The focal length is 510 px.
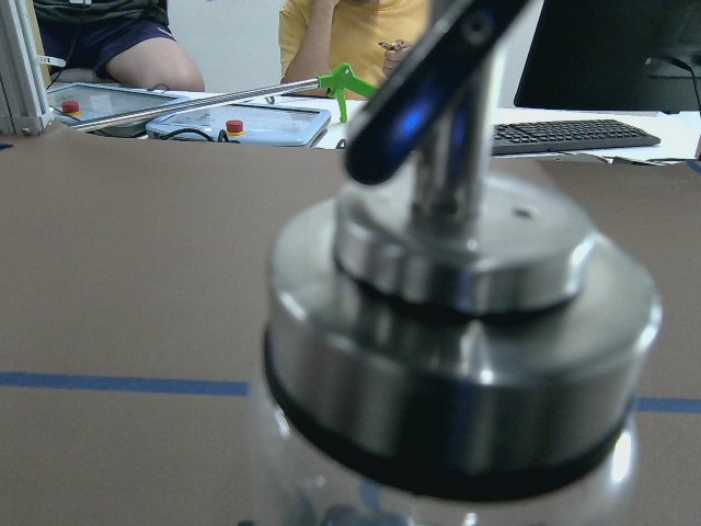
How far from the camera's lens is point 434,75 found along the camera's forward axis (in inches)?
6.13

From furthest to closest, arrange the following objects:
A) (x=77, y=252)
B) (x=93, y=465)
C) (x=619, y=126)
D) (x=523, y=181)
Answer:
(x=619, y=126)
(x=523, y=181)
(x=77, y=252)
(x=93, y=465)

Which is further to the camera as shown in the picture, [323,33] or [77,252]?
[323,33]

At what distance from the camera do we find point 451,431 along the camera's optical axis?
0.196 m

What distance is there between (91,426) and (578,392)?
229 millimetres

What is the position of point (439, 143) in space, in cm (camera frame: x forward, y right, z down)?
(19.9, 3.4, -4.6)

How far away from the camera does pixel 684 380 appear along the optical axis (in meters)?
0.295

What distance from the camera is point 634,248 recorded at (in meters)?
0.436

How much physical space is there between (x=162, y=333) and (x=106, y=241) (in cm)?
13.3

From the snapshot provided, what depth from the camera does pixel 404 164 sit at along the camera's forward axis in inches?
6.38

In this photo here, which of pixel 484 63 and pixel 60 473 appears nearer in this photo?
pixel 484 63

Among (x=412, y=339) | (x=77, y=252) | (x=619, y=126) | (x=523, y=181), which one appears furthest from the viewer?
(x=619, y=126)

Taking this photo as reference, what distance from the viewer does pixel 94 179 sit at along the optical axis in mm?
498

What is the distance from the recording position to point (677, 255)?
429mm

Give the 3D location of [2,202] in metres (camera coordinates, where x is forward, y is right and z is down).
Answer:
(0.445, -0.307, -0.052)

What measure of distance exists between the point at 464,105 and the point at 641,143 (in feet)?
3.359

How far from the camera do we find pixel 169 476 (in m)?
0.223

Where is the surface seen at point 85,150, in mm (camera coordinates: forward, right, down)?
(564, -296, -123)

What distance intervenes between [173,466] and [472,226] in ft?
0.565

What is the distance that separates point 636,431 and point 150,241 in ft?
1.151

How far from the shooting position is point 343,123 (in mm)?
1056

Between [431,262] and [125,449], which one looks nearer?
[431,262]

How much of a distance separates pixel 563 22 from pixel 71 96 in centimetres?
93.3
